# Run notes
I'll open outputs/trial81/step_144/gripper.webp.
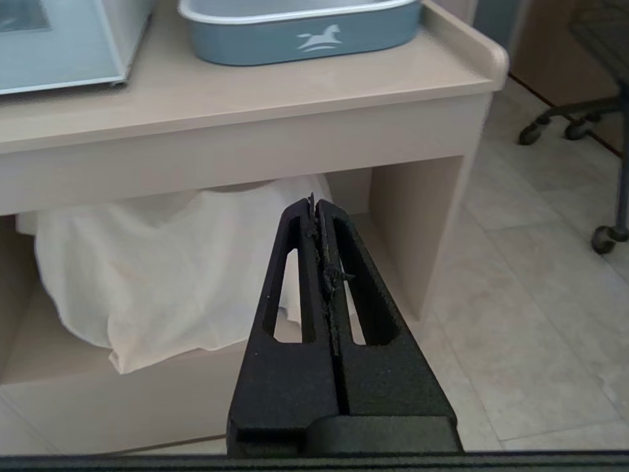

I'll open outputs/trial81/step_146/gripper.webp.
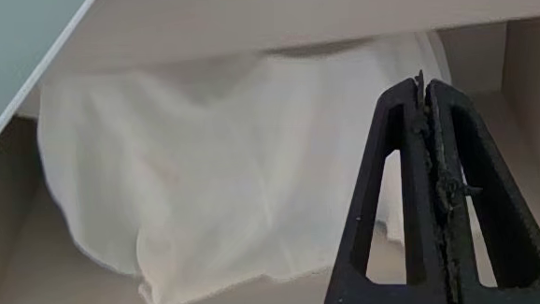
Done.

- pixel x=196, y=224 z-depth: 0.8 meters
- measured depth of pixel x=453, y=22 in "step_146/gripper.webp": 0.6 meters
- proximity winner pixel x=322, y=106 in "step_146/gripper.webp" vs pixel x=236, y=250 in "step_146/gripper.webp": pixel x=322, y=106 in "step_146/gripper.webp"
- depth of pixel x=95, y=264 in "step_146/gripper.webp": 0.9 meters
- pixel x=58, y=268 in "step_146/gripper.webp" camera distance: 0.9 meters
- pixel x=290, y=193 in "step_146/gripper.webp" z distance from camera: 0.8 meters
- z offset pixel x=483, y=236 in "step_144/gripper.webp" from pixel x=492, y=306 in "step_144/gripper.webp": 0.2 meters
